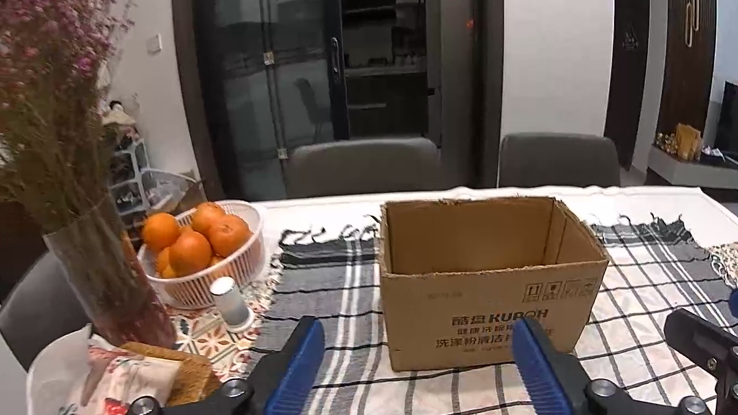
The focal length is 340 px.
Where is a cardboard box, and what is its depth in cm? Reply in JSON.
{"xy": [432, 303], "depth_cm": 31.8}
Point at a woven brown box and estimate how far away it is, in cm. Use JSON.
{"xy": [195, 378], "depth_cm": 25.6}
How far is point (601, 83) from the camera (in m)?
1.415
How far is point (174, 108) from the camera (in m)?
1.326
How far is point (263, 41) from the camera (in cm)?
132.3
